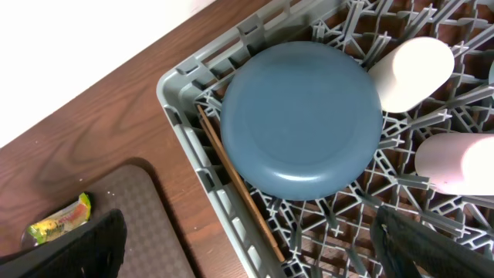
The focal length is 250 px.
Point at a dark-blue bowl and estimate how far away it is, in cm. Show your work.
Location: (301, 116)
Endpoints: (221, 120), (382, 120)
Size in pixels = 382 - 221 = 161 px
Physical size ≈ 18.0 cm
Distance = focal length * physical size / size in pixels = 250 * 18.0 / 161 = 28.0 cm
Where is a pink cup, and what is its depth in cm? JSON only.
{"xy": [455, 163], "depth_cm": 24.8}
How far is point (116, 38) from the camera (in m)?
0.404
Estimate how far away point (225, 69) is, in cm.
38.6
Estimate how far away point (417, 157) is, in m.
0.313
